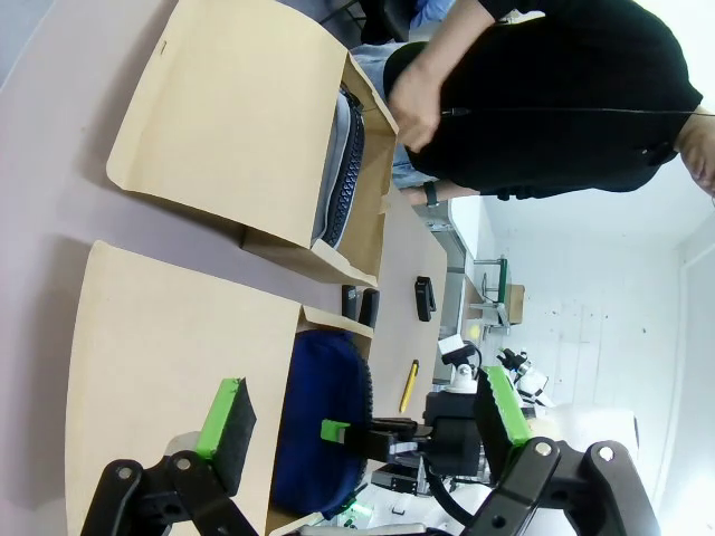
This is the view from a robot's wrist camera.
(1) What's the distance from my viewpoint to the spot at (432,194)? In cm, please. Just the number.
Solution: 97.9
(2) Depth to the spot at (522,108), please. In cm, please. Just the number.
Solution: 63.5
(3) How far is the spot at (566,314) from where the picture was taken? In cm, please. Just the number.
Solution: 342.5
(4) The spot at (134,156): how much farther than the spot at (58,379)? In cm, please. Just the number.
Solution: 4.6
